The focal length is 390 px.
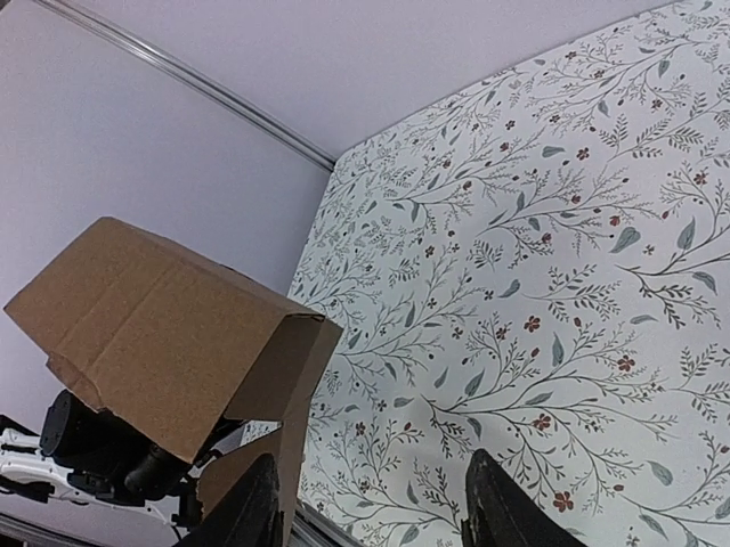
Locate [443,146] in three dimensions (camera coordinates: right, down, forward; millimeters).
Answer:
(123, -200, 595)

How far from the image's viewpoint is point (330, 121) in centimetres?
82.1

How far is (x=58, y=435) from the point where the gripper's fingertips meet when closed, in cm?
25.5

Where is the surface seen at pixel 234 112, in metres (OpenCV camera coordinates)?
(-0.308, -0.370, 0.820)

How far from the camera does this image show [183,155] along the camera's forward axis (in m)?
0.74

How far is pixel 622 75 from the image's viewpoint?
0.36 metres

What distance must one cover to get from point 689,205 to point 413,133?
1.683 ft

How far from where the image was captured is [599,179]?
0.35 meters

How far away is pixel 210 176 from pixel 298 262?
0.28 metres

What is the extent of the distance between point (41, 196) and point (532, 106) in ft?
2.79

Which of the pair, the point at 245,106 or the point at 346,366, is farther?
the point at 245,106

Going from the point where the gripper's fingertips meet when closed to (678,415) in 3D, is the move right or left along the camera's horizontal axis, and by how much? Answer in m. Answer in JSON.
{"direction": "right", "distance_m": 0.228}

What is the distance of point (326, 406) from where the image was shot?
54.5 centimetres

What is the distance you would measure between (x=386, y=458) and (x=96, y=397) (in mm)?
376

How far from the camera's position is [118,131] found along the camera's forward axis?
0.65 m

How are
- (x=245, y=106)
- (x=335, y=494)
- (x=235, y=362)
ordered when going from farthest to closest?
(x=245, y=106) → (x=335, y=494) → (x=235, y=362)

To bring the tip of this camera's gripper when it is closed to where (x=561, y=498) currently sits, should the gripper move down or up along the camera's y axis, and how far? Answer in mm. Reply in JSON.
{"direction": "down", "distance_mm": 131}

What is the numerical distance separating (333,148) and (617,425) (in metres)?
0.84

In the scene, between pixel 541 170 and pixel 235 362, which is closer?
pixel 235 362

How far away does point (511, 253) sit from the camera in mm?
407

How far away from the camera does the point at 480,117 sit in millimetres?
550

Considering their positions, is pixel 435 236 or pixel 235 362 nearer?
pixel 235 362

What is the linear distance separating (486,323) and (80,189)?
2.432ft

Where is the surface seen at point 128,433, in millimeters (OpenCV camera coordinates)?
(-183, 125, 242)

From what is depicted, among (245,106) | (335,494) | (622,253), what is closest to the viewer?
(622,253)

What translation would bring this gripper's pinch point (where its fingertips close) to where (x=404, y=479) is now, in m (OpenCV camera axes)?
(0.040, 0.174, 0.288)

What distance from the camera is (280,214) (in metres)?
0.87
